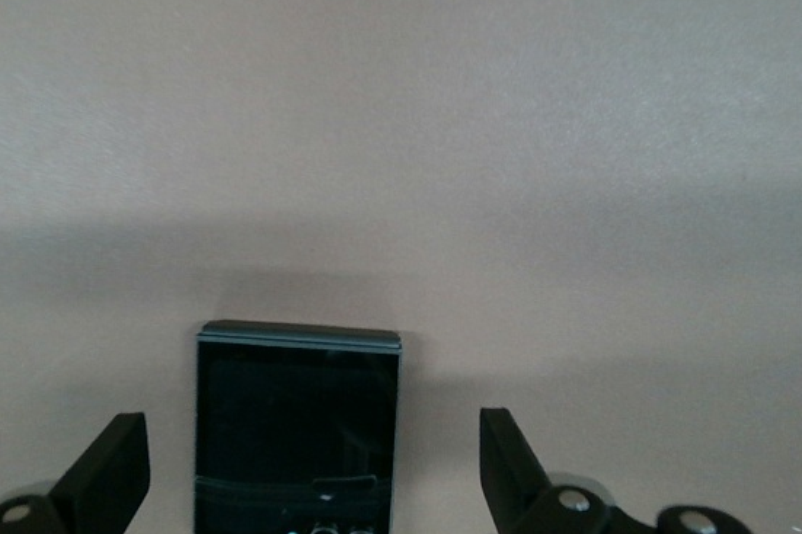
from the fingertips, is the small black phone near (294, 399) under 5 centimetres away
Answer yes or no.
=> Yes.
